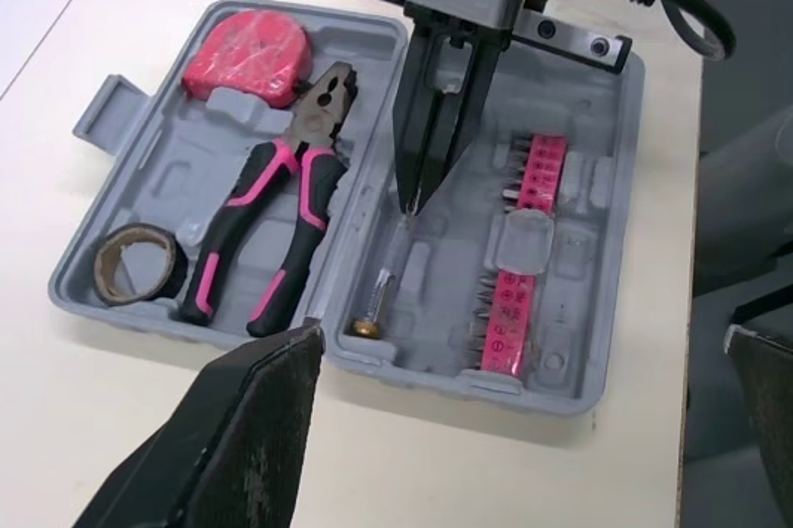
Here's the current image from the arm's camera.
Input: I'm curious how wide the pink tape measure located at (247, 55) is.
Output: 6.0 cm.
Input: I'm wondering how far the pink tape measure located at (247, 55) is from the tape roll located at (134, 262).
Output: 12.5 cm.
